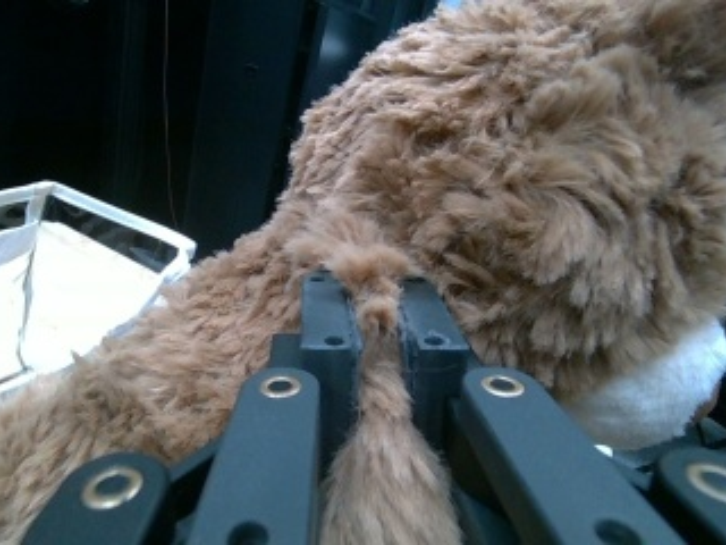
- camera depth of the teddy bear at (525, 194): 9.2 cm.
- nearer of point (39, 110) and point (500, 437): Point (500, 437).
